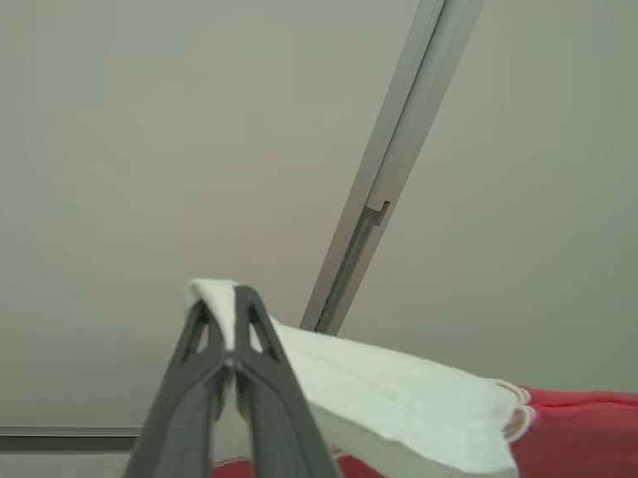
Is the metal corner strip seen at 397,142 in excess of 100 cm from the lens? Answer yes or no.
no
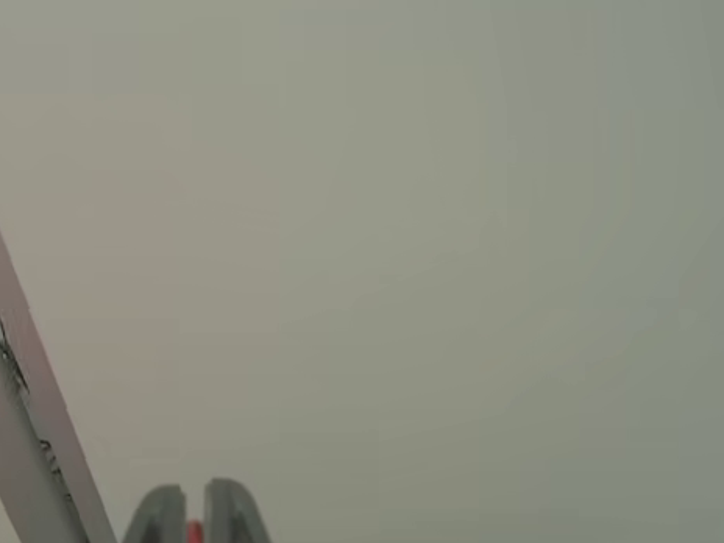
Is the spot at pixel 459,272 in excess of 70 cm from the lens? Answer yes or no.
no
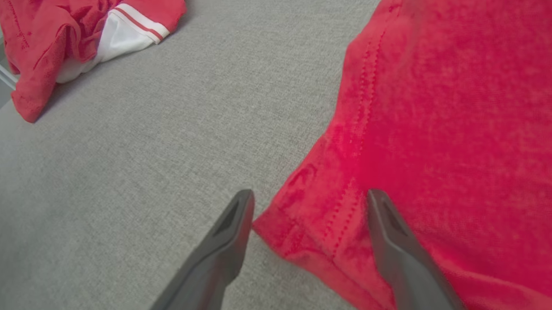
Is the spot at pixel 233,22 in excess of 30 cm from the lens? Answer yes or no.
no
